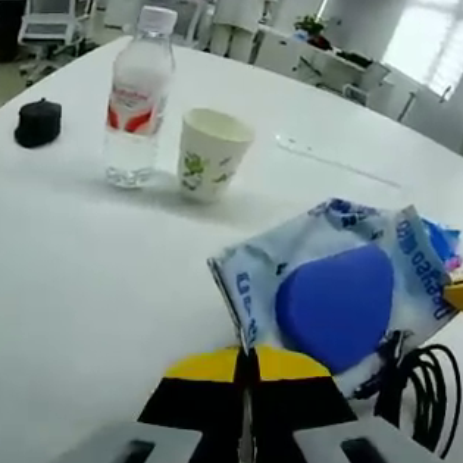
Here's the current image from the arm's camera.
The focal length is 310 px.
Prompt: need width of the white paper cup at pixel (215,138)
In centimeters, please.
Response: 5.7cm

Prompt: The length of the white paper cup at pixel (215,138) is what? In centimeters, please.
Response: 9.8cm

